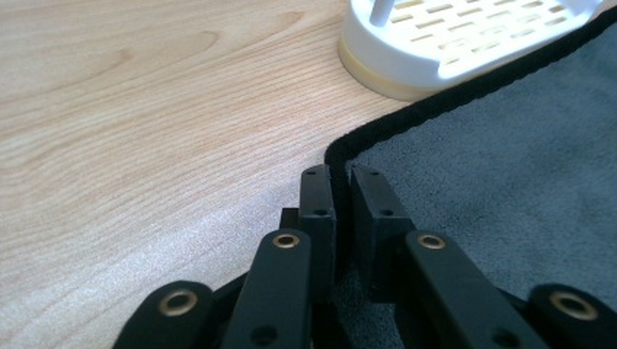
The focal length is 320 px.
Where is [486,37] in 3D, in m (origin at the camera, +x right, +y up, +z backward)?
(0.094, 0.073, -0.166)

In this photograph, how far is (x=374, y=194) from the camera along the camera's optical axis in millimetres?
83

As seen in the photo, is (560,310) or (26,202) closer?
(560,310)

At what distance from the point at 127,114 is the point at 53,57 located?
4.9 cm

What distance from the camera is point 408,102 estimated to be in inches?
5.89

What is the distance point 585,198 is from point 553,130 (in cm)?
3.3

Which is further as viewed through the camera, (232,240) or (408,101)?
(408,101)

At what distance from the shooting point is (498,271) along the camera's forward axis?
0.306ft

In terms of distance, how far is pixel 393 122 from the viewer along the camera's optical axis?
12.5 centimetres

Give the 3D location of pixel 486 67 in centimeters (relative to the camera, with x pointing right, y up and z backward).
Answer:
(8.5, 5.2, -15.1)

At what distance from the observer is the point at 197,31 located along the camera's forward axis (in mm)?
158

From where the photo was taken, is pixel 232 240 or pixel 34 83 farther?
pixel 34 83

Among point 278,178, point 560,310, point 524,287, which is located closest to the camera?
point 560,310

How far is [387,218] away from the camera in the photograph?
7.4 cm

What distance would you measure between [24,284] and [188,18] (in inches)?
5.35

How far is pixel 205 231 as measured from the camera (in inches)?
4.13

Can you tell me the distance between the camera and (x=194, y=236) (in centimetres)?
10.4

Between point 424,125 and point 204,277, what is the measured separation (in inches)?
4.04

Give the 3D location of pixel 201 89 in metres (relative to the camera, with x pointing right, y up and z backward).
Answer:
(-0.047, 0.037, -0.138)

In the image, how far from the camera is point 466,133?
0.436 feet

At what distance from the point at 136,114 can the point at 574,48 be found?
0.237m

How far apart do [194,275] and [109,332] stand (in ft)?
0.084

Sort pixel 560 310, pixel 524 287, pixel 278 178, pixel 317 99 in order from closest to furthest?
pixel 560 310, pixel 524 287, pixel 278 178, pixel 317 99
